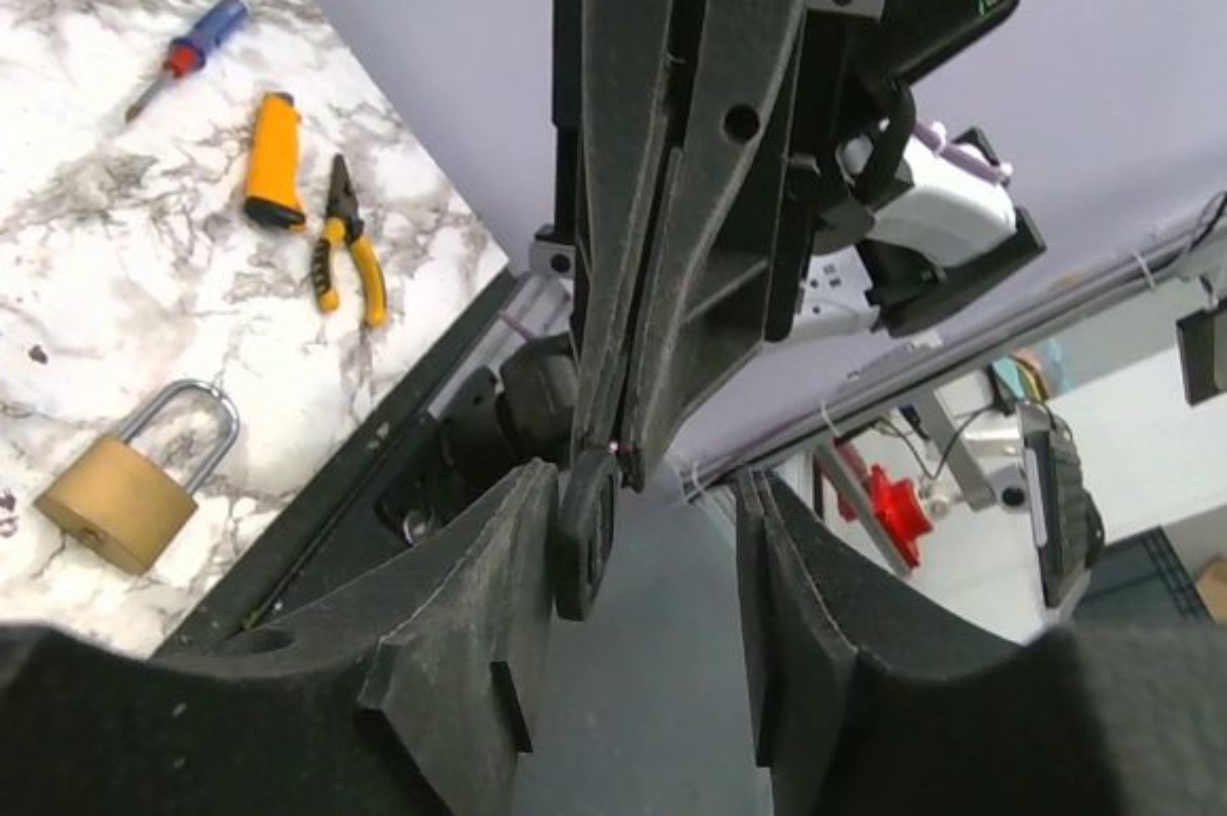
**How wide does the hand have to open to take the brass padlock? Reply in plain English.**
Looks like 5.3 cm.

